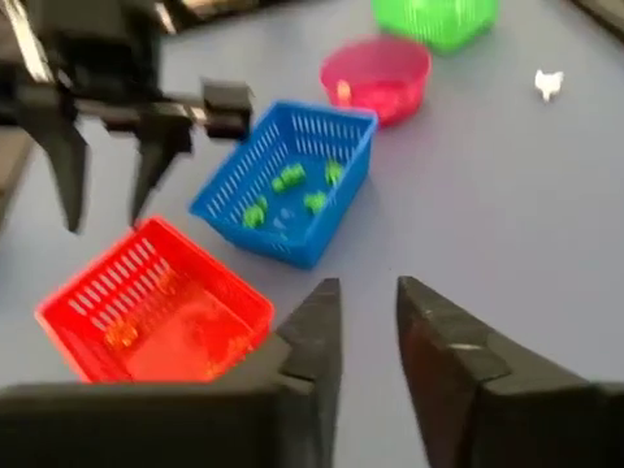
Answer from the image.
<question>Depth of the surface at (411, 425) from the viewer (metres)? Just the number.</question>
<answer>0.266</answer>
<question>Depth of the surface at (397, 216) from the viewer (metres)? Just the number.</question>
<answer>0.372</answer>
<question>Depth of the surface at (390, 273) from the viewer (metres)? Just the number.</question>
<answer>0.338</answer>
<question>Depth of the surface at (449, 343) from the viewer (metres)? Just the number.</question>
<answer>0.072</answer>
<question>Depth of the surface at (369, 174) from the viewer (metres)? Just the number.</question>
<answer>0.412</answer>
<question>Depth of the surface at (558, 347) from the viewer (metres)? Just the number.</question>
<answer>0.275</answer>
